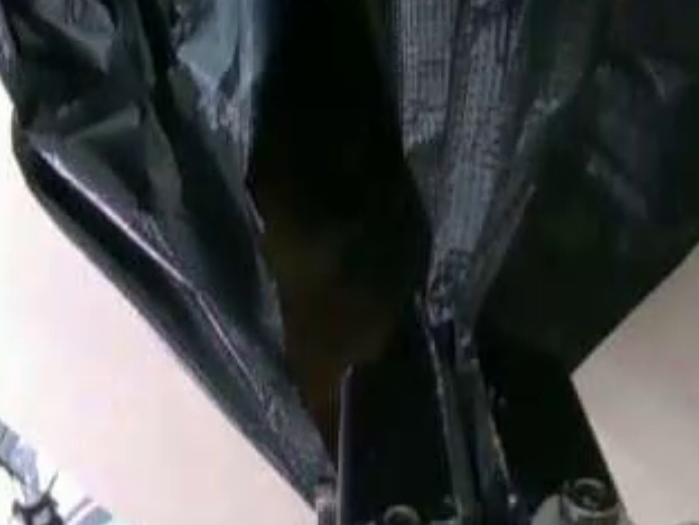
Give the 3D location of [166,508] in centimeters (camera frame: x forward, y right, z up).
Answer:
(58.5, -14.9, -15.0)

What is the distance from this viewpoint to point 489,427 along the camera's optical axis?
0.108m

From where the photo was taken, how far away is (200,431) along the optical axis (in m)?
0.516

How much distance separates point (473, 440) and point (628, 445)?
1.011 ft

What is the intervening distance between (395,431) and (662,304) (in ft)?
0.875

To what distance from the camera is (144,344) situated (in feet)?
1.609

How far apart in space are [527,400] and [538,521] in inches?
0.91

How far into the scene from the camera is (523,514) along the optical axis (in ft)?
0.309

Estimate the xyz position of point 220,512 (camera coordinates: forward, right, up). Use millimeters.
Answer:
(558, -100, -146)

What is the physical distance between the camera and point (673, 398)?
0.359 meters

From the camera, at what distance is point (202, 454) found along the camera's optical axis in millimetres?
530

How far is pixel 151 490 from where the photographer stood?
58.0 centimetres

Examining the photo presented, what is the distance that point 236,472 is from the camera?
0.525 m

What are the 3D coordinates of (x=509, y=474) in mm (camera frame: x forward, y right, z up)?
(99, 22, -22)

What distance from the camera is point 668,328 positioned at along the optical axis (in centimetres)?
34.1
